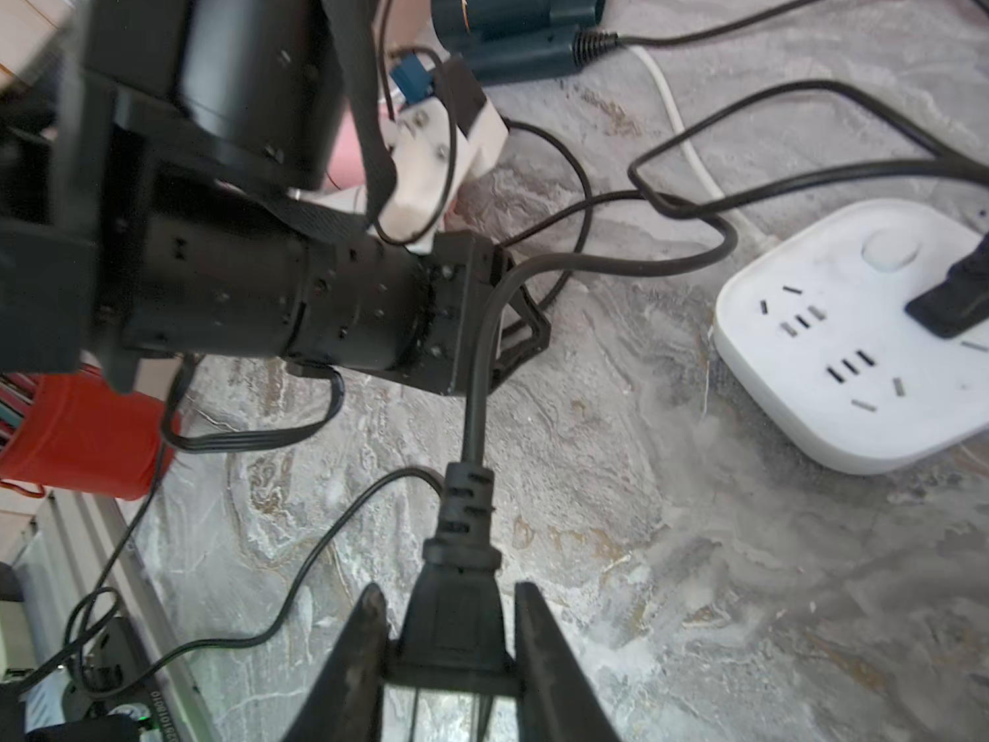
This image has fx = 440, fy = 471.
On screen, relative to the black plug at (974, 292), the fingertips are lower.
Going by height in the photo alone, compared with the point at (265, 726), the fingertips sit higher.
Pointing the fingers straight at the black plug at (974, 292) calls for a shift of 18.8 cm right and 3.6 cm up.
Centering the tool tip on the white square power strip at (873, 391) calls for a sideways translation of 16.6 cm right.
